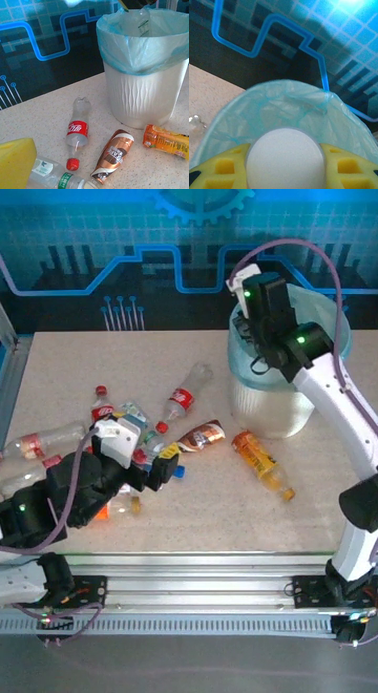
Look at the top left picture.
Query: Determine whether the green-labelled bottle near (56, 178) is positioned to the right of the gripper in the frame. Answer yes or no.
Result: No.
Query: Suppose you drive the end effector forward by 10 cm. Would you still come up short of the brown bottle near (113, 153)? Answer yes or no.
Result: Yes.
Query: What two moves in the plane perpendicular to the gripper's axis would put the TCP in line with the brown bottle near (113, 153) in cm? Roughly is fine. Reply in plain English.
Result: Centering the claw on the brown bottle near (113, 153) means moving it 0 cm to the left and 25 cm down.
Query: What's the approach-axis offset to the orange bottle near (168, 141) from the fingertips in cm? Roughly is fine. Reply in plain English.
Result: The approach depth from the fingertips to the orange bottle near (168, 141) is about 24 cm.
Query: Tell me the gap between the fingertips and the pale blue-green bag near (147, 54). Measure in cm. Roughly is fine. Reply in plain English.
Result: The distance from the fingertips to the pale blue-green bag near (147, 54) is 27 cm.
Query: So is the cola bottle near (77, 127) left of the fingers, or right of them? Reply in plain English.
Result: In the photo, the cola bottle near (77, 127) is found to the left of the gripper.
